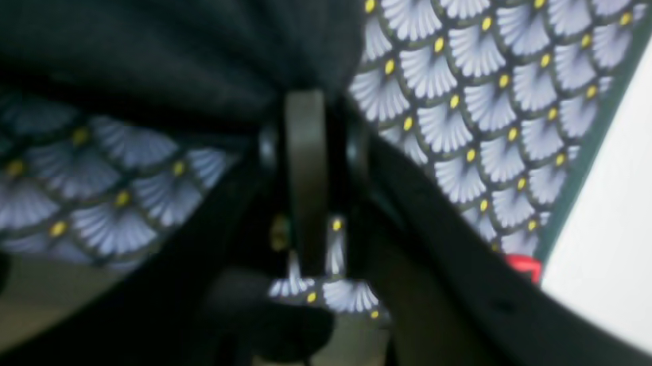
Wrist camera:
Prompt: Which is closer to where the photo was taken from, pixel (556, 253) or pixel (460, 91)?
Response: pixel (460, 91)

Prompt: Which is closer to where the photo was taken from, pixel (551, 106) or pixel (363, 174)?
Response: pixel (363, 174)

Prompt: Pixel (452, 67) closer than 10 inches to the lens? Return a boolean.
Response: true

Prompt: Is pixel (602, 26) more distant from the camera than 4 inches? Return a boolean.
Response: true

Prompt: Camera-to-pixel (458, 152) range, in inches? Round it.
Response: 9 inches

